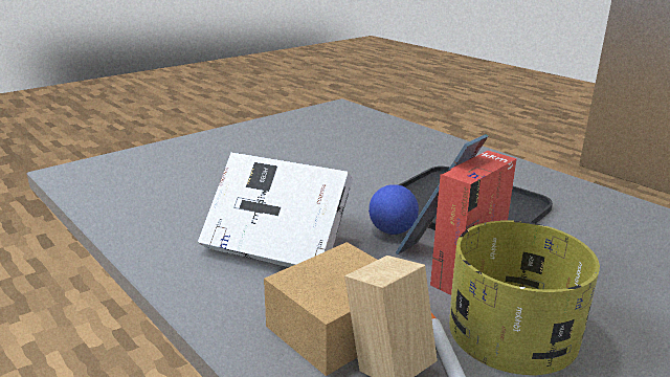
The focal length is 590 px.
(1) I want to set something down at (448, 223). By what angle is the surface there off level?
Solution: 90 deg.
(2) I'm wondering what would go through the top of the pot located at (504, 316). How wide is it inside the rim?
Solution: 12.6 cm.
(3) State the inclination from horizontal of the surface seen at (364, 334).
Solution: 90 deg.
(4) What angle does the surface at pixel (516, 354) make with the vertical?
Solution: 1 deg.
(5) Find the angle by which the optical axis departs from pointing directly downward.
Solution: 65 deg.
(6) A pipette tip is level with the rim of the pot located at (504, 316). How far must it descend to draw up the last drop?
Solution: 8.8 cm.
